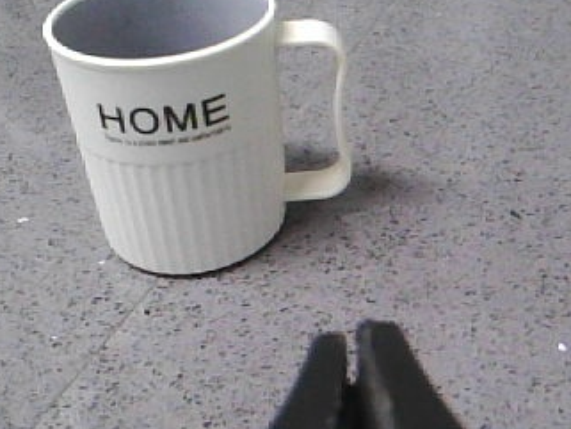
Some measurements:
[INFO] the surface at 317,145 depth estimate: 41.7 cm
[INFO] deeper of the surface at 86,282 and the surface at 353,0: the surface at 353,0
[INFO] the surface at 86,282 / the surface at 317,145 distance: 12.8 cm
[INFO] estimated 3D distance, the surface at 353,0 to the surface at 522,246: 25.9 cm
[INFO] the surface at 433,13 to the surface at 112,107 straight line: 28.3 cm
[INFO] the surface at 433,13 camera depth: 52.4 cm
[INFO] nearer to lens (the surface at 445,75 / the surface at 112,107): the surface at 112,107
